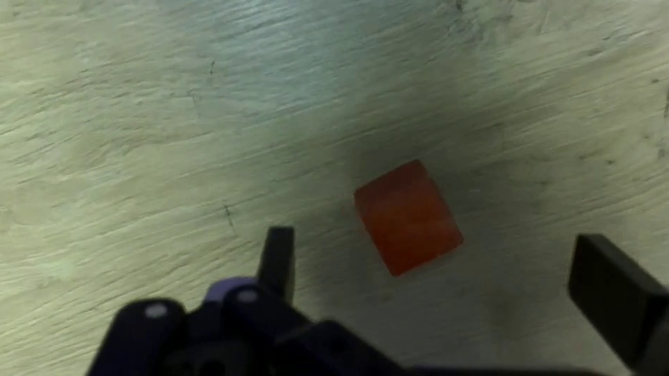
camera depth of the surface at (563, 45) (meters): 0.267
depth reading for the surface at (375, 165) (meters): 0.280
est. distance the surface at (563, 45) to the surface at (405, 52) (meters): 0.080
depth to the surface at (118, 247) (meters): 0.289
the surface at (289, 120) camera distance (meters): 0.274
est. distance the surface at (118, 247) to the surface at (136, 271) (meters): 0.017
